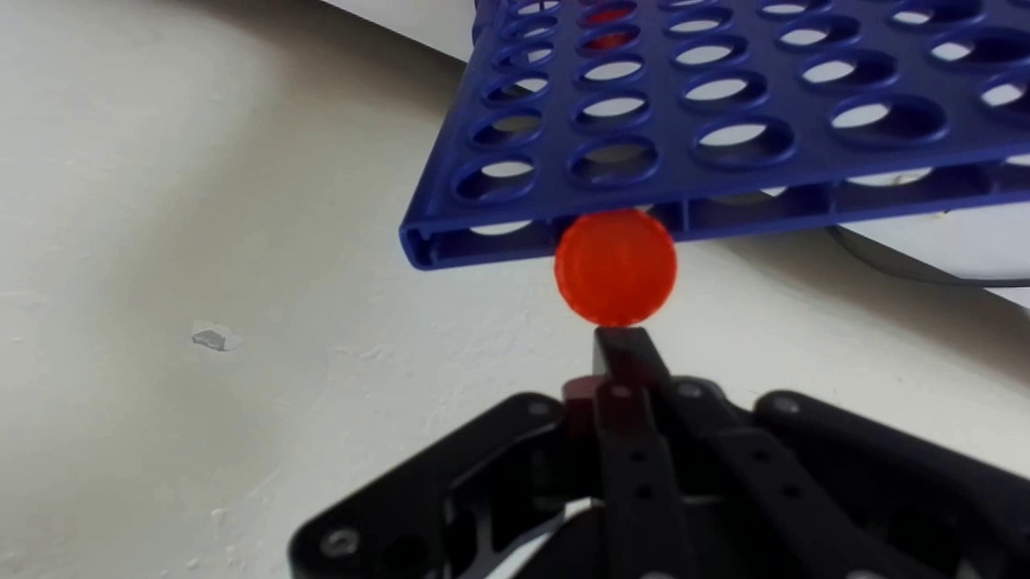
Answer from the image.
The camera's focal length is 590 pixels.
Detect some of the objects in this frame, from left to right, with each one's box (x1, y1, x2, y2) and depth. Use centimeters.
1. blue plastic rack: [400, 0, 1030, 269]; 17.0 cm
2. orange cap: [554, 209, 677, 326]; 15.0 cm

